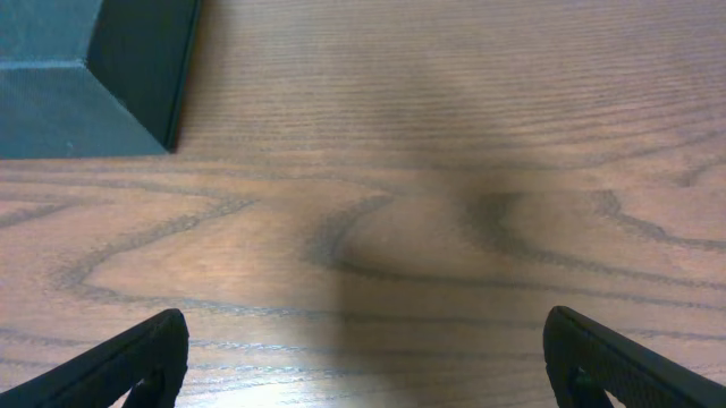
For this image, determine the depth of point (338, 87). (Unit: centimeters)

I'd say 25.0 centimeters.

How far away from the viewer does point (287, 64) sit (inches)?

10.2 inches from the camera.

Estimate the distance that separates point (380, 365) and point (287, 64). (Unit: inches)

About 8.0 inches apart.

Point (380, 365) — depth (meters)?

0.185 meters or so.

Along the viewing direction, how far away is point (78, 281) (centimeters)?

I'd say 20.2 centimeters.

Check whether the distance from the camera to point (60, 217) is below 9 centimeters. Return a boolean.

false

